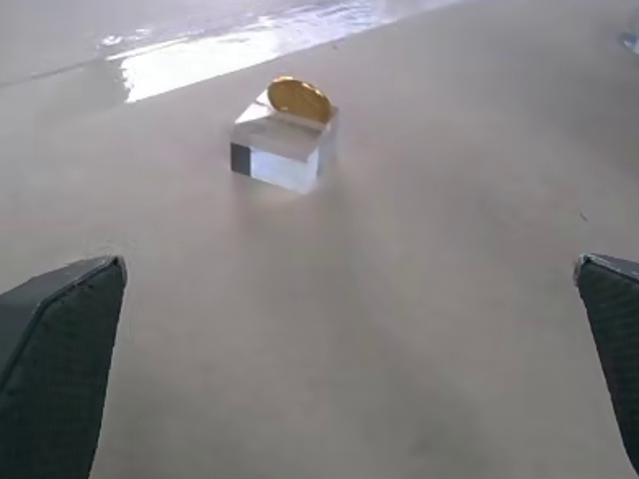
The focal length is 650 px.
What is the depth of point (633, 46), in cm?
29.2
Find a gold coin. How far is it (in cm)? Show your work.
Pixel: (298, 98)
Opposite edges: (268, 88), (330, 108)
Apparent size = sqrt((330 - 268)^2 + (108 - 88)^2) = 65 px
Real size: about 2.1 cm
Distance = focal length * real size / apparent size = 650 * 2.1 / 65 = 21.0 cm
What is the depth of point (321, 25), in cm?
29.4
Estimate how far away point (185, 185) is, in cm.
20.7
